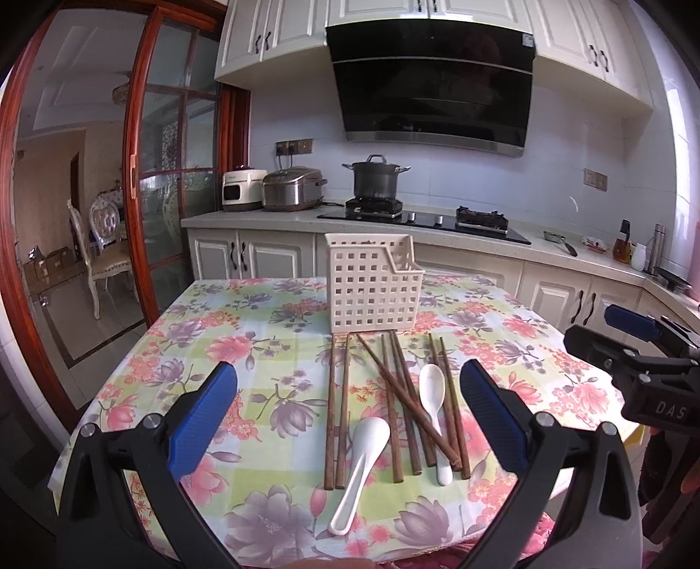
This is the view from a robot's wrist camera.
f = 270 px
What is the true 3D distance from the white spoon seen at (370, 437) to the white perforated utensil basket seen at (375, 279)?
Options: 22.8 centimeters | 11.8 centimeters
22.8 centimeters
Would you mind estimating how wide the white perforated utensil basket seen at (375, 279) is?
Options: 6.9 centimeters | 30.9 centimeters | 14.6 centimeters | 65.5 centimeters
14.6 centimeters
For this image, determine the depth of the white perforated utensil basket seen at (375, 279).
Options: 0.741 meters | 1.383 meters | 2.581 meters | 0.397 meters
0.397 meters
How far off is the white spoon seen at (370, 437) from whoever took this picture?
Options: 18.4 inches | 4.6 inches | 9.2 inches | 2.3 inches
9.2 inches
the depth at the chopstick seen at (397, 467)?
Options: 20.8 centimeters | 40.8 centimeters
20.8 centimeters
